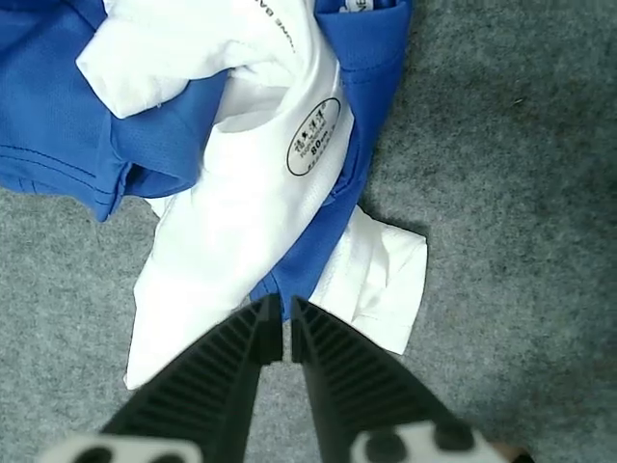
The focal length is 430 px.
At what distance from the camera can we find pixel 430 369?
250mm

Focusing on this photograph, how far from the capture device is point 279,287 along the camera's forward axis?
0.206 metres

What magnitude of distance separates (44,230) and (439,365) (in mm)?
244

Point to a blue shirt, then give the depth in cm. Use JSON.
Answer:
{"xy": [58, 126], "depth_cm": 21.4}

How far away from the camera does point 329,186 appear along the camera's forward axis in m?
0.181

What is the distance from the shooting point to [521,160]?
22.4 cm

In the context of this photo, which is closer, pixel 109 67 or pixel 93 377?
pixel 109 67

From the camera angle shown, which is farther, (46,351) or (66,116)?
(46,351)

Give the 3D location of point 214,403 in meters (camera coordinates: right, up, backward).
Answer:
(-0.018, -0.034, -0.087)

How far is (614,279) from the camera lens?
23.1cm

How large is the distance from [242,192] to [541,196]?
158 mm

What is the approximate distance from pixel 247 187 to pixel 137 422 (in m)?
0.100

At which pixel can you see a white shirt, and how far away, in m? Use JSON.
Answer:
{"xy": [242, 222], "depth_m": 0.174}

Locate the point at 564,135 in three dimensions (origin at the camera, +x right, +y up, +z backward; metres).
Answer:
(0.129, 0.049, -0.219)

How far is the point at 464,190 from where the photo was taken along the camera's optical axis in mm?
230

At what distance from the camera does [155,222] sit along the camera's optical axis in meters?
0.251

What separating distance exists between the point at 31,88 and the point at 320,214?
0.151 metres

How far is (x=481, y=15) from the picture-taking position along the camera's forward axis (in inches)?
8.36

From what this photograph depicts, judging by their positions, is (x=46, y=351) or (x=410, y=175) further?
(x=46, y=351)
